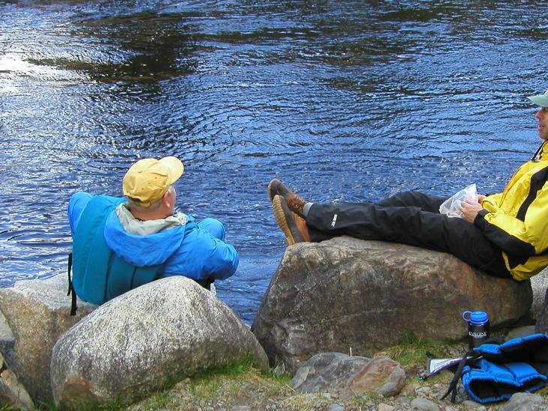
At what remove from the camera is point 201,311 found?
16.4 ft

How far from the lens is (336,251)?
5.73 m

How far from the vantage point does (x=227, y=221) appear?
27.7 feet

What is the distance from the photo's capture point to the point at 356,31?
14.4m

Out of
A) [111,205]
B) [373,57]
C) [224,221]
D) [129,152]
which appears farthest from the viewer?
[373,57]

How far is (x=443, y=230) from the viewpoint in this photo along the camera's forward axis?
5.68m

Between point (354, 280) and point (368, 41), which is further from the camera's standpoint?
point (368, 41)

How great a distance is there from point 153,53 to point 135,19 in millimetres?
2305

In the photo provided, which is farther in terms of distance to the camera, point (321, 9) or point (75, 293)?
point (321, 9)

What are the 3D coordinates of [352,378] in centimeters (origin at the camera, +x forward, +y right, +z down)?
(499, 45, 100)

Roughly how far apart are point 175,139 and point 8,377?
538cm

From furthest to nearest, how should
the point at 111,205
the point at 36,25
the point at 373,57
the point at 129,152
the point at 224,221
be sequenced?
the point at 36,25 → the point at 373,57 → the point at 129,152 → the point at 224,221 → the point at 111,205

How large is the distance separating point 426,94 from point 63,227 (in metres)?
5.33

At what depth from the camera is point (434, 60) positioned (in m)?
12.9

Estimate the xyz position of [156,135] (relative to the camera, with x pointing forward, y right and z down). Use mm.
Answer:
(10678, -1448, -865)

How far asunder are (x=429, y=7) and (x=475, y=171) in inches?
290

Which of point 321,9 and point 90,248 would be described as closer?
point 90,248

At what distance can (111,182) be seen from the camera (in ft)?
30.7

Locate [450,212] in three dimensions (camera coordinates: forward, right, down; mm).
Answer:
(5983, 1225, 52)

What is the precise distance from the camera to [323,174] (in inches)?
366

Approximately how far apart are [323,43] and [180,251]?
361 inches

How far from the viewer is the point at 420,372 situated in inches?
206

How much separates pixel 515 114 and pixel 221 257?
6388 mm
